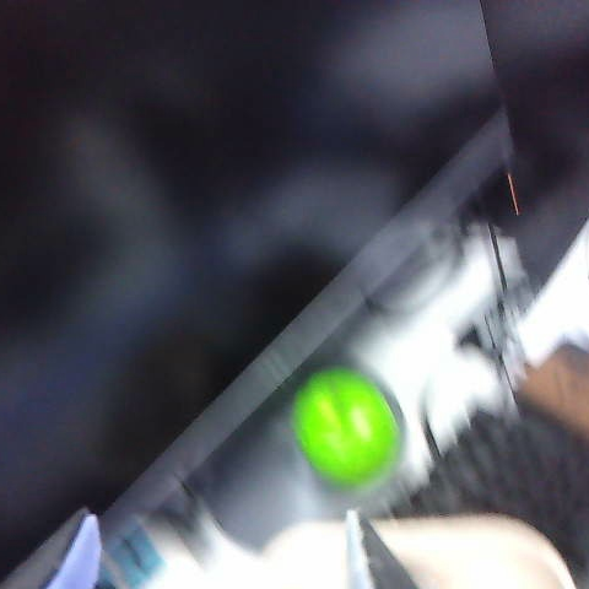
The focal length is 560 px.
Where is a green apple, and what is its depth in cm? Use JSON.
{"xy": [347, 427], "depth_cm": 43.9}
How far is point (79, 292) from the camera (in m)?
0.319
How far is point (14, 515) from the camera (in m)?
0.336
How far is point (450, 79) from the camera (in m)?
0.441
